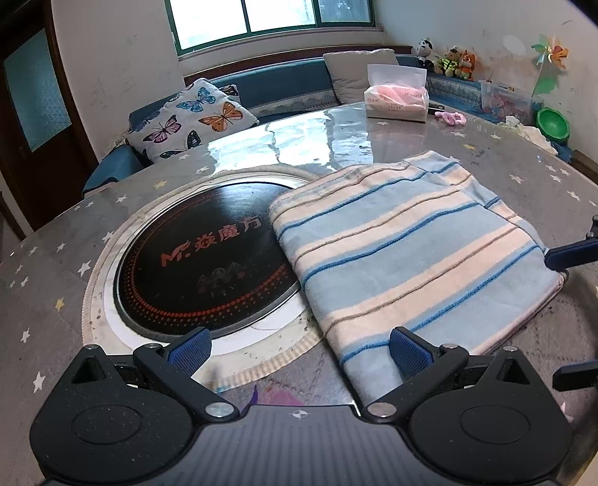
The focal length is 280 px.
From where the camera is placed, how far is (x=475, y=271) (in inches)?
6.40

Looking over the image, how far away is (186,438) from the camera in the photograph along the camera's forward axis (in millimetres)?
46

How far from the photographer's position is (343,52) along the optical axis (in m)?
1.50

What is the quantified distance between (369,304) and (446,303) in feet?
0.16

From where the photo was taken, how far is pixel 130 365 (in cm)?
8.4

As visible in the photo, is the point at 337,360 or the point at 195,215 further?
the point at 195,215

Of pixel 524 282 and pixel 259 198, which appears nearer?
pixel 524 282

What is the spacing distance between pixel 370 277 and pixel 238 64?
2.23 metres

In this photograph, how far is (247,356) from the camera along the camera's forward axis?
171 mm

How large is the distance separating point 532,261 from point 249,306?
22.1cm

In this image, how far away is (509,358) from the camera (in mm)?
76

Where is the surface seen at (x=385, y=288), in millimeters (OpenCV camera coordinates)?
(54, 15, 175)

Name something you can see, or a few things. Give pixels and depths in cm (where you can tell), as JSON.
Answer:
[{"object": "star-patterned table", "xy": [56, 269]}, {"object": "striped garment", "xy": [407, 254], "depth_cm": 18.8}, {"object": "round black induction cooktop", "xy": [209, 258], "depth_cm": 25.7}, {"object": "butterfly cushion", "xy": [187, 120], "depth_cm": 125.6}, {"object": "tissue pack", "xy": [397, 103], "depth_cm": 43.5}]

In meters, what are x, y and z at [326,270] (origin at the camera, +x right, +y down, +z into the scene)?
(0.017, 0.004, 0.191)

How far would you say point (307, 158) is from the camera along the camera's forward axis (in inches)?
14.67

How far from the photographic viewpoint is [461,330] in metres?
0.14

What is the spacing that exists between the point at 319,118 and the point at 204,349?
1.693 ft

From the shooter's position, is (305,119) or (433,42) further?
(433,42)
